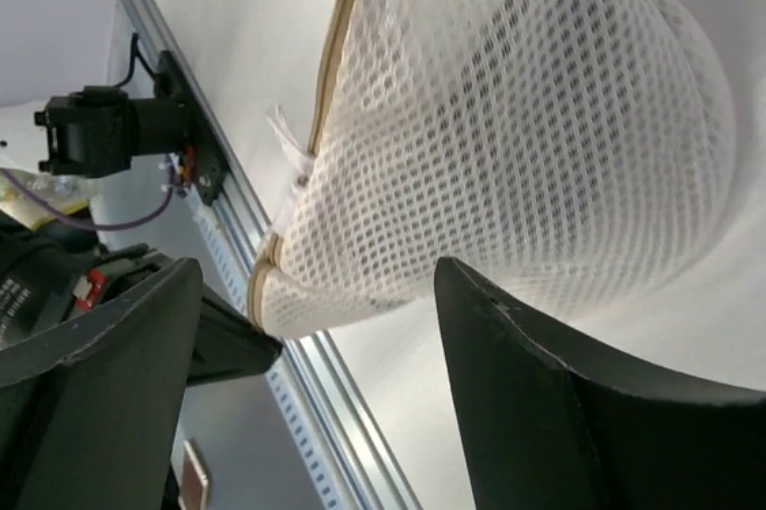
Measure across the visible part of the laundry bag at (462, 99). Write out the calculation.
Real size ≈ 14.1 cm
Endpoints: (314, 110), (725, 81)
Size in the image = √((725 − 314)² + (110 − 81)²) = 412 px
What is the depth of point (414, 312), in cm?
34.0
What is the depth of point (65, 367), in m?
0.073
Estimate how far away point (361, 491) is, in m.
0.418
